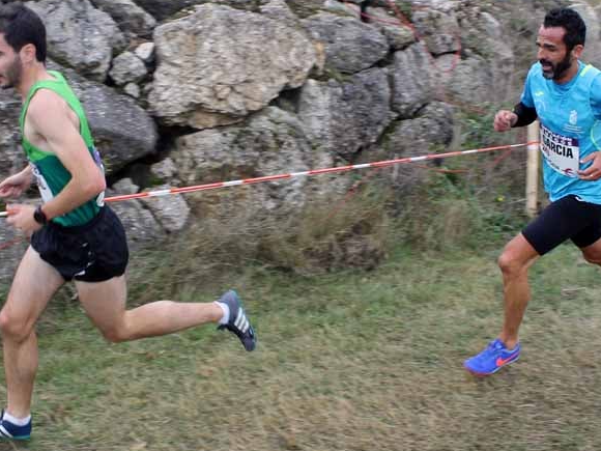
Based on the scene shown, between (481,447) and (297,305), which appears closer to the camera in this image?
(481,447)

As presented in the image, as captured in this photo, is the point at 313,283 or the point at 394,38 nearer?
the point at 313,283

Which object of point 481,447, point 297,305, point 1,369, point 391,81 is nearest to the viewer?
point 481,447

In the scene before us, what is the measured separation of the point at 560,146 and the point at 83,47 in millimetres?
3532

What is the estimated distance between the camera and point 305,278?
18.3ft

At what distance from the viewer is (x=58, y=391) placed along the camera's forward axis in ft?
13.4

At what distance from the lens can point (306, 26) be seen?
6.63 metres

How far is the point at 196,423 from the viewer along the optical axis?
12.4 ft

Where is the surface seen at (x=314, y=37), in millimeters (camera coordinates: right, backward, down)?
(123, -6595, -1659)

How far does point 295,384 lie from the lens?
4.14 m

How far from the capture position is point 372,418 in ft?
12.5

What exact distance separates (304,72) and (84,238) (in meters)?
3.53

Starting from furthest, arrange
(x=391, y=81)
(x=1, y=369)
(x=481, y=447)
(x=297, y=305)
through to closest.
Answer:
(x=391, y=81), (x=297, y=305), (x=1, y=369), (x=481, y=447)

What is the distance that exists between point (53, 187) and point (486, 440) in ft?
7.49

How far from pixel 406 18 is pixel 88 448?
5.51m

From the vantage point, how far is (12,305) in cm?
330

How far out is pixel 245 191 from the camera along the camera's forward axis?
5.89 m

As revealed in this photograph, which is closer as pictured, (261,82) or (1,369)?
(1,369)

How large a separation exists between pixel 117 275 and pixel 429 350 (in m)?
2.04

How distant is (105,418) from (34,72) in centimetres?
176

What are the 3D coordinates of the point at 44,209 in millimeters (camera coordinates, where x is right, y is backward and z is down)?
(-1041, -3018, -63)

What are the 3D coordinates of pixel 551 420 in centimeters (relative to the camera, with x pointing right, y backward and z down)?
(121, -377, 94)

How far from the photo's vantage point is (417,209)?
641cm
